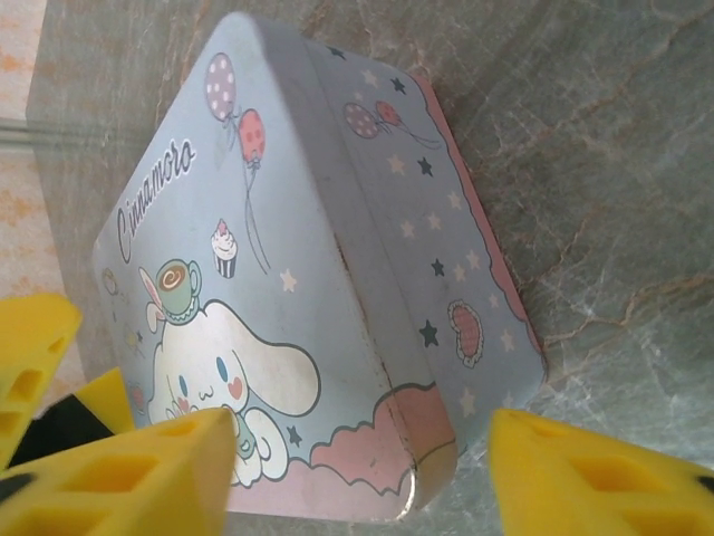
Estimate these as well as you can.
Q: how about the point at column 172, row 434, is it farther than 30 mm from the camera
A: Yes
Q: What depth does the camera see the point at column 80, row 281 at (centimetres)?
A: Around 53.5 cm.
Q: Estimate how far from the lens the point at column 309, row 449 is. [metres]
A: Around 0.109 m.
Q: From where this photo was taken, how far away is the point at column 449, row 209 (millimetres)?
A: Looks like 133 mm.
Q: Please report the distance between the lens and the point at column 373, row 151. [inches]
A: Around 4.6 in.
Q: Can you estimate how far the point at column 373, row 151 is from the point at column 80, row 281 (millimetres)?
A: Looks like 549 mm.
